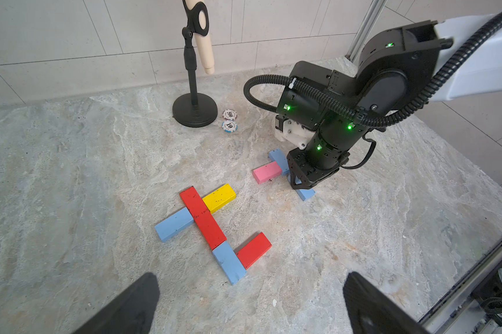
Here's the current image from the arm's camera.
hand lateral shift for the pink block at (264,173): Right: 1.1 inches
the light blue block at (229,263) L/R of the jaws: Left
measured fingertip distance to the red block at (257,247): 10.1 inches
lens-to-pink block at (264,173) distance: 16.7 inches
approach-axis distance from the gripper tips to the light blue block at (229,263): 6.1 inches
